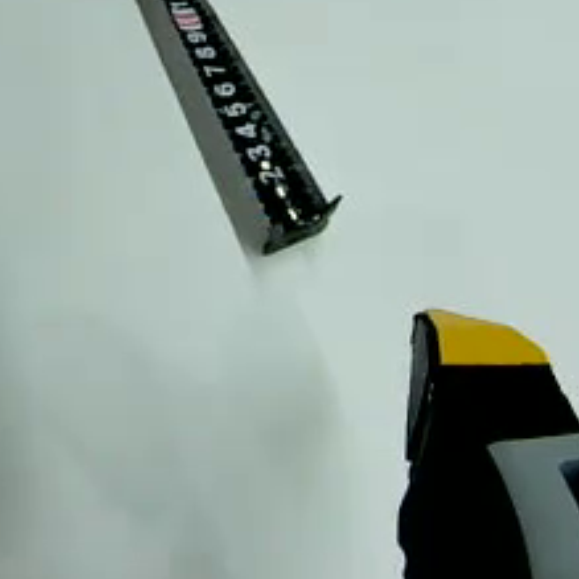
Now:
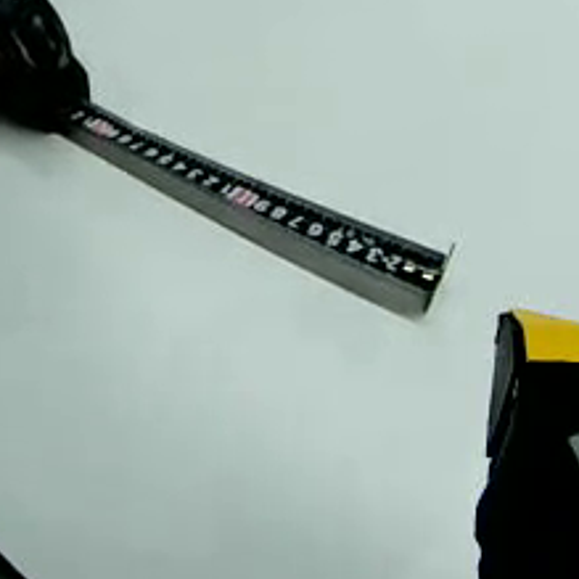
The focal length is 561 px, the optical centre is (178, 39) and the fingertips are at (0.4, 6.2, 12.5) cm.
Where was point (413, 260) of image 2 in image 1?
[292, 187]
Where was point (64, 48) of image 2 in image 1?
out of view
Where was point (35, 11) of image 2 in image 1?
out of view
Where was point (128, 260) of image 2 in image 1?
[60, 30]
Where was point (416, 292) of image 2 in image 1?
[263, 221]
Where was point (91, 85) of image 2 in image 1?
out of view
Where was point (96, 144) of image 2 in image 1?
out of view
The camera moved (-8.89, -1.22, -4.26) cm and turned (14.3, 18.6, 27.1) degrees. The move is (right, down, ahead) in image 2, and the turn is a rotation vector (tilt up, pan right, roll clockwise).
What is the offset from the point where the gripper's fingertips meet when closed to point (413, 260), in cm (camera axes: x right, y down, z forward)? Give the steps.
In image 1: (292, 187)
Lens distortion: too large to triangulate
Estimated depth ≈ 21.0 cm
Right of the camera ≈ 9.9 cm
Down from the camera ≈ 9.4 cm
From the fingertips = (right, down, depth) - fingertips = (9.9, 9.4, 21.0) - (0.4, 6.2, 12.5) = (9.5, 3.2, 8.5) cm
Between the fingers? no
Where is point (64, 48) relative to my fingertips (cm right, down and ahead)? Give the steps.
In image 1: out of view, so can't triangulate
Estimated depth ≈ 32.1 cm
Right of the camera = (x - centre x) × depth / focal length = (64 - 178) × 32.1 / 561 = -6.5 cm
Down from the camera = (y - centre y) × depth / focal length = (48 - 39) × 32.1 / 561 = 0.5 cm
From the fingertips = (right, down, depth) - fingertips = (-6.5, 0.5, 32.1) - (0.4, 6.2, 12.5) = (-6.9, -5.7, 19.6) cm
Between the fingers? no
